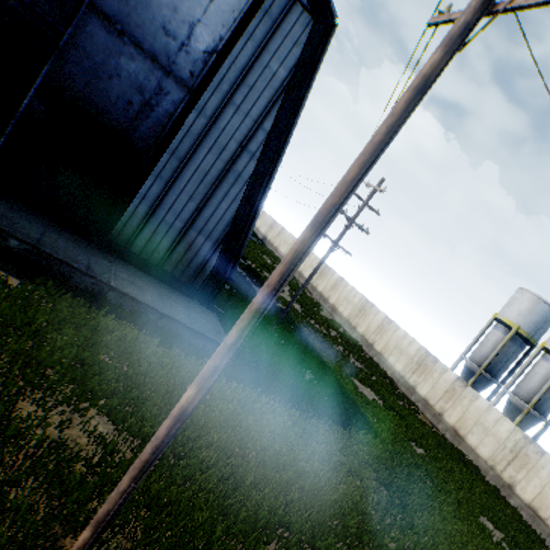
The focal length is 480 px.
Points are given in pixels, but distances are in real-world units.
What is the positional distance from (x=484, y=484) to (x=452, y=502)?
801 centimetres

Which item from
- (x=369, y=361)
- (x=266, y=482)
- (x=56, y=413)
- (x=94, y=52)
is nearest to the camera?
(x=56, y=413)

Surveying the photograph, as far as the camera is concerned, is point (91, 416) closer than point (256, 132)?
Yes

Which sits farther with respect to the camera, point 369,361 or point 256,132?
point 369,361

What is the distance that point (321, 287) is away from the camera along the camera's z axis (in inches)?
2126

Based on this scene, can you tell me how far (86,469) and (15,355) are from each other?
3.08 meters

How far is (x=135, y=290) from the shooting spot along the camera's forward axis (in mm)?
16037

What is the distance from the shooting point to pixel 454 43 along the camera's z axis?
5282mm

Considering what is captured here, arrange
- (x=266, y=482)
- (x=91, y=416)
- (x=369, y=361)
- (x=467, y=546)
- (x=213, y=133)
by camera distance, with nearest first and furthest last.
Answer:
1. (x=91, y=416)
2. (x=266, y=482)
3. (x=467, y=546)
4. (x=213, y=133)
5. (x=369, y=361)

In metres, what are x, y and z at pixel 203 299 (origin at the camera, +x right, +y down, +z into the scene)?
(-2.72, 1.12, 19.71)

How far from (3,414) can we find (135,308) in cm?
796

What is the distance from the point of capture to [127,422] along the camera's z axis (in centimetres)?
978

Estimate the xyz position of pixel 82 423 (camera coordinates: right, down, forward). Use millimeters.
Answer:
(-3508, 2816, 9186)

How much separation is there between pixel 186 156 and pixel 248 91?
308 centimetres

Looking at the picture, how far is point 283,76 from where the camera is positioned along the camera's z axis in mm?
17911

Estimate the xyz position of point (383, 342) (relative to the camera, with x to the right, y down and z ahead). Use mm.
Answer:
(9463, 5957, 40569)

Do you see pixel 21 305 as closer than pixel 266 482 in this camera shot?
No

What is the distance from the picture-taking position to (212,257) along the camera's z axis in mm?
19261

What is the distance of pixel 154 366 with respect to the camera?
43.4 feet

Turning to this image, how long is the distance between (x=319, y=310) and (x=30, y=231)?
32.7 metres

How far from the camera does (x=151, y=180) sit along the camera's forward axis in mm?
17879

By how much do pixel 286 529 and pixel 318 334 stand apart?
23207 millimetres

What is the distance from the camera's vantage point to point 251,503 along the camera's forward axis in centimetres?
976
